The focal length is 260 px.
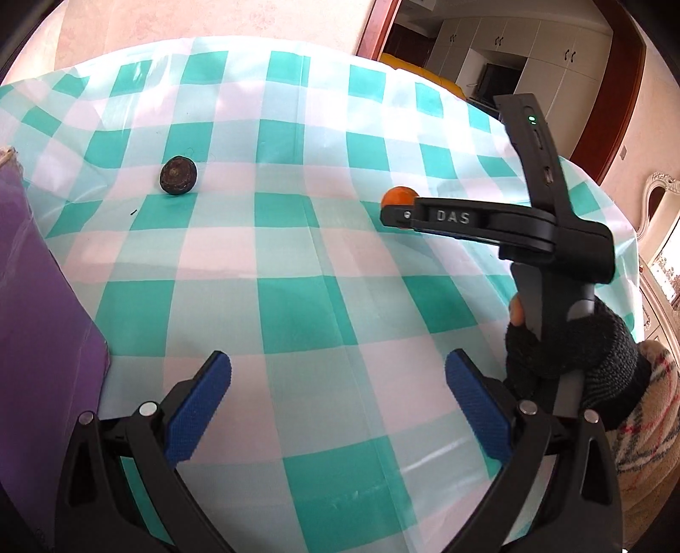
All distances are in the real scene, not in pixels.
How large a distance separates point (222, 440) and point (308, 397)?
0.050 metres

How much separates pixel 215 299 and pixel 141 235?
9.8 centimetres

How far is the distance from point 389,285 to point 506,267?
7.66 inches

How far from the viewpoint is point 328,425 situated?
11.8cm

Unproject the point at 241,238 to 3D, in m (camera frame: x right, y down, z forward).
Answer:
(-0.077, -0.033, 0.193)

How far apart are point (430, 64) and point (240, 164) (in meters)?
4.091

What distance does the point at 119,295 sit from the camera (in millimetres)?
127

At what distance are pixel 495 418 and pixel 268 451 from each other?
98 millimetres

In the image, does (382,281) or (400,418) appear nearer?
(400,418)

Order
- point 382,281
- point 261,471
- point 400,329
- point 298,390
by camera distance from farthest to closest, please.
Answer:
point 382,281 > point 400,329 > point 298,390 > point 261,471

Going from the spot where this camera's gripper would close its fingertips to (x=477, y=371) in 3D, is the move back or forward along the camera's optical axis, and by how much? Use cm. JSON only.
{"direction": "back", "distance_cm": 4.5}

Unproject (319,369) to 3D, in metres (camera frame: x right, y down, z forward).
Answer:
(-0.011, 0.050, 0.139)

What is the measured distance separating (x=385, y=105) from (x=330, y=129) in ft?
0.329

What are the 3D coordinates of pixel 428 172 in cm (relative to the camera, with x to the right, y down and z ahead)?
(12.7, -15.3, 33.7)

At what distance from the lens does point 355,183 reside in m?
0.299

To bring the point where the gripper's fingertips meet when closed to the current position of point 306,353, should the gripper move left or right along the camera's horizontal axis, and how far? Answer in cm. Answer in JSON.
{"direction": "left", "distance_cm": 1.9}

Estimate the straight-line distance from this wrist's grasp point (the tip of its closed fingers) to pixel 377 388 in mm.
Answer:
36

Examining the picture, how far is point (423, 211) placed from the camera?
149mm

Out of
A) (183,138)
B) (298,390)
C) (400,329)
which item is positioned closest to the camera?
(298,390)

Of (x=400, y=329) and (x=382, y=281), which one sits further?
(x=382, y=281)

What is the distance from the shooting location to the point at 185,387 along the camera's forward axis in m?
0.076

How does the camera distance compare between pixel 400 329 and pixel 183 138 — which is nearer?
pixel 400 329

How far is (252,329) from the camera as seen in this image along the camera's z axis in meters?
0.144

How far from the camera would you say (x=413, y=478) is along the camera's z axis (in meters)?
0.105

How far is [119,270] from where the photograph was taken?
139 millimetres

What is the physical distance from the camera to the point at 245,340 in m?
0.138

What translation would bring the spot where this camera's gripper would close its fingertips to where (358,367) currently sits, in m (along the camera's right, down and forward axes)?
(0.011, 0.016, 0.016)
